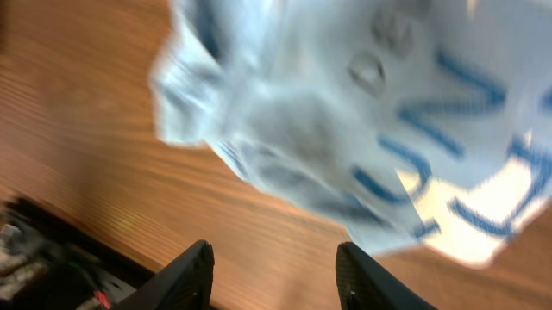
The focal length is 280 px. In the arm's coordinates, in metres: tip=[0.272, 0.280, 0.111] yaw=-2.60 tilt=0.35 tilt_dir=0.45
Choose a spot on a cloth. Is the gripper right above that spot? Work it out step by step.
Cloth: pixel (366, 103)
Spot straight below the gripper: (331, 143)
Gap right in the image ≈ 0.019 m
Gap up in the image ≈ 0.030 m
Image right, in the arm's axes = (cos(yaw), sin(yaw)) = (cos(-2.60), sin(-2.60)) = (-0.857, -0.516)
Image up, in the arm's axes = (-sin(yaw), cos(yaw)) = (0.516, -0.857)
Move = gap right × image right + gap up × image up = 0.019 × (-0.857, -0.516) + 0.030 × (0.516, -0.857) = (-0.001, -0.036) m
Target = tip + move = (0.272, 0.280) + (-0.001, -0.036) = (0.271, 0.244) m
Length of the move = √((-0.001)² + (-0.036)²) = 0.036 m
Lined up (within 0.02 m)? 0.036 ≥ 0.02, so no
